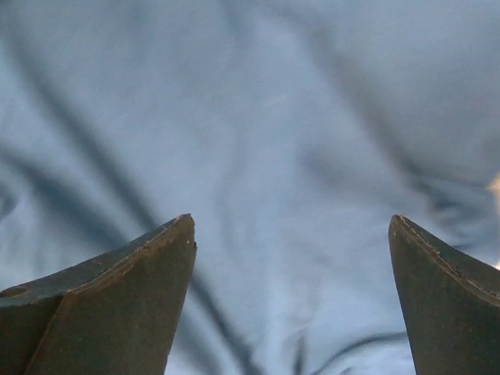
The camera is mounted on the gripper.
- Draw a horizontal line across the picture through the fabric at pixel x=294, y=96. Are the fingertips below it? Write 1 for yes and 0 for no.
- 1
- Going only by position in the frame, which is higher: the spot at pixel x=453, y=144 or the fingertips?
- the spot at pixel x=453, y=144
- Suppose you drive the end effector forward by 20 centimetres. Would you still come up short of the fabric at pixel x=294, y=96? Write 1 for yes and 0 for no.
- 0
